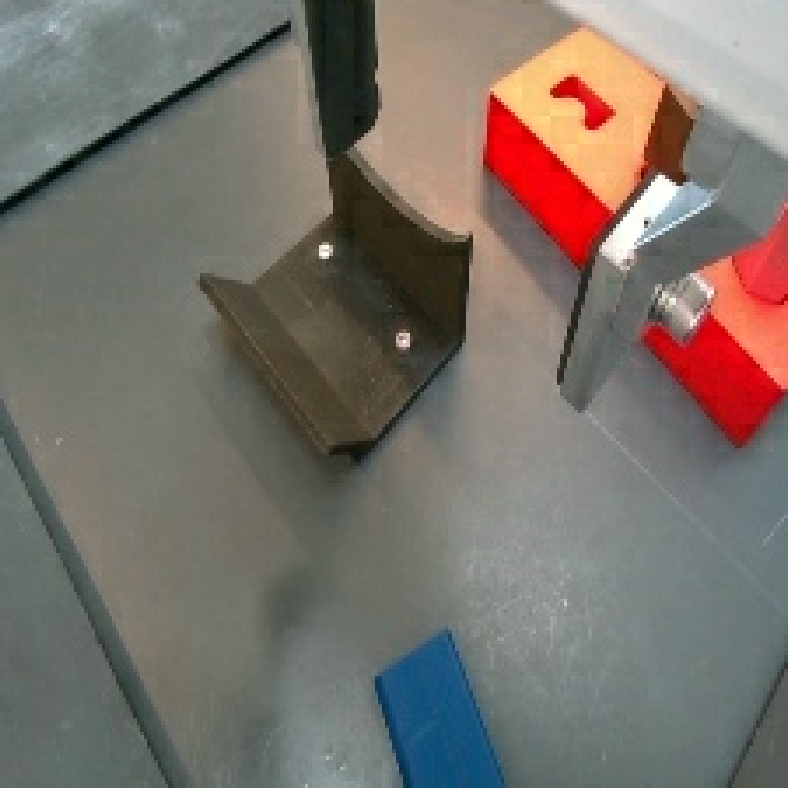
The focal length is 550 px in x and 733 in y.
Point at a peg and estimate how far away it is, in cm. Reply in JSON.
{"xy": [439, 716], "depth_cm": 24.1}
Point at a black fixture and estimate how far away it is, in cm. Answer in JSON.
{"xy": [344, 330], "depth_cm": 34.0}
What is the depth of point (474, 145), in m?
0.43
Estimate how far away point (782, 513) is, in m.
0.30
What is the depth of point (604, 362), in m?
0.12
